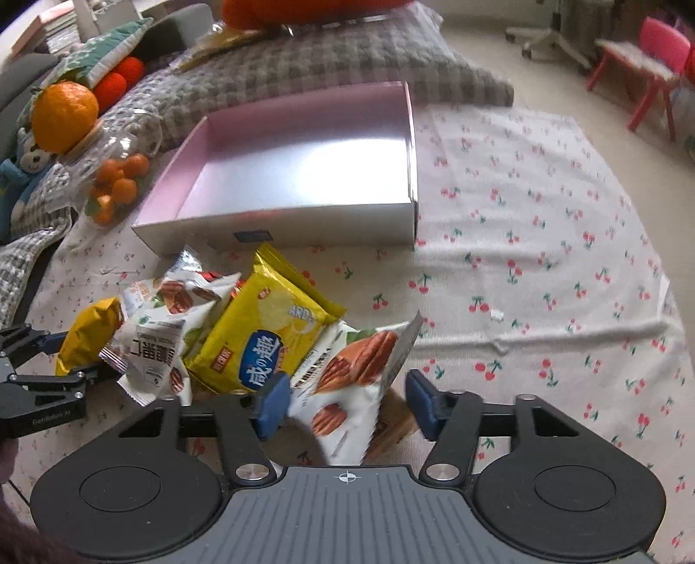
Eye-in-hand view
The distance between the lens and pixel [160, 335] is 163 millimeters.
The z-distance from the camera to the yellow cracker pack near [265, 330] is 174 millimeters.
The camera is separated from the white pecan pack near [348, 382] by 153 millimeters.
